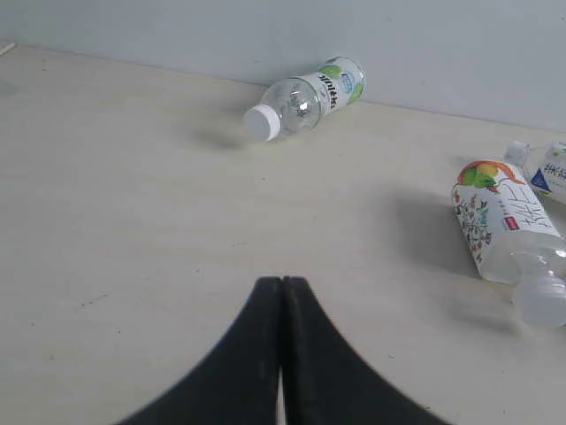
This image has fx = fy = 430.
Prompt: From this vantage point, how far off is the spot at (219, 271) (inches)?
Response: about 13.8 inches

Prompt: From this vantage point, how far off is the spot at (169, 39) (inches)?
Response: about 24.3 inches

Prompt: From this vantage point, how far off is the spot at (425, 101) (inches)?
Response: about 26.4 inches

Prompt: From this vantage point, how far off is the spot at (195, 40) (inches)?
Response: about 24.3 inches

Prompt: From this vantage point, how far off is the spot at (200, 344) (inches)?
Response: about 11.6 inches

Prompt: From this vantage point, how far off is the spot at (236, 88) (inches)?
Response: about 25.0 inches

